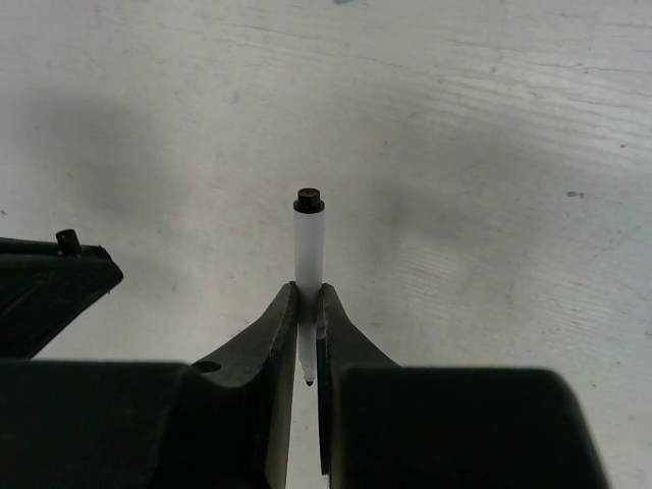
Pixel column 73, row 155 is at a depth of 31.0 cm.
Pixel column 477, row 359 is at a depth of 23.0 cm.
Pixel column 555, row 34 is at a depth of 17.6 cm.
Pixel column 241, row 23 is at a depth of 23.0 cm.
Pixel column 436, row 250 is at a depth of 22.2 cm.
